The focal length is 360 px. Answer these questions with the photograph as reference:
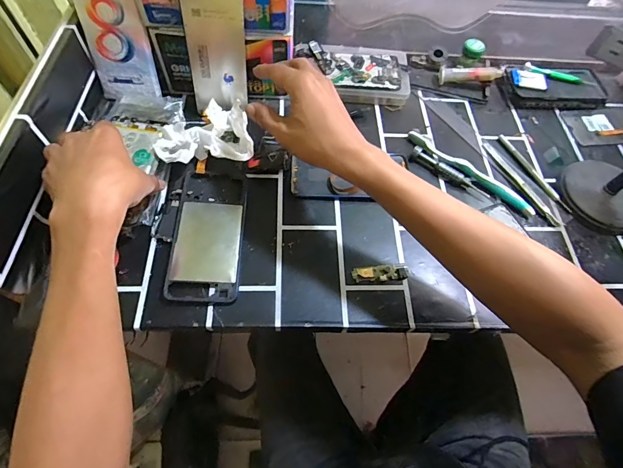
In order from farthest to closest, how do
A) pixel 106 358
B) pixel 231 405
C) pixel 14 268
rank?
pixel 231 405
pixel 14 268
pixel 106 358

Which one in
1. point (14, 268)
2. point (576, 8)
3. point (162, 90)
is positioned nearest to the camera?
point (14, 268)

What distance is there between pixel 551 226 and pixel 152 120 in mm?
514

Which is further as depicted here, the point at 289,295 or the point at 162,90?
the point at 162,90

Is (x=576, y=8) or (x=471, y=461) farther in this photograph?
(x=576, y=8)

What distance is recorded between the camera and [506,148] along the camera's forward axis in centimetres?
49.6

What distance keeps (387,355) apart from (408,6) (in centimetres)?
92.2

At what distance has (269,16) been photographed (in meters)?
0.423

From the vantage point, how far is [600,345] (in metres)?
0.263

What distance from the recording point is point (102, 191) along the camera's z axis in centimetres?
28.1

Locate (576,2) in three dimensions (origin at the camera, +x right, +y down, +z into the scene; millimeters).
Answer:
(1078, -941, 1444)

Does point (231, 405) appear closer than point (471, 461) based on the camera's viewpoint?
No

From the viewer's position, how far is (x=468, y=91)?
0.537 m

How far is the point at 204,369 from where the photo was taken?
1.014m

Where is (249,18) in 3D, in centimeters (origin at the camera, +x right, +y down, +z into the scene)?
(-7.4, -25.7, 42.4)

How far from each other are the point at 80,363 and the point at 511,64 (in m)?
0.672

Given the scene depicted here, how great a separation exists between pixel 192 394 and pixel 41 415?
81.9 cm

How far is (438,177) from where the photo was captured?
467 millimetres

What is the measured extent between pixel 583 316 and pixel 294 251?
0.267 metres

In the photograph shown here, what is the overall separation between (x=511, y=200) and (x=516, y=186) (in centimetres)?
3.0

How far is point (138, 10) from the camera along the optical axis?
0.420m

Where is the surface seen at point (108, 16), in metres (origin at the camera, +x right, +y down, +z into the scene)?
(-0.243, -0.260, 0.425)

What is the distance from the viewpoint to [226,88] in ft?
1.646
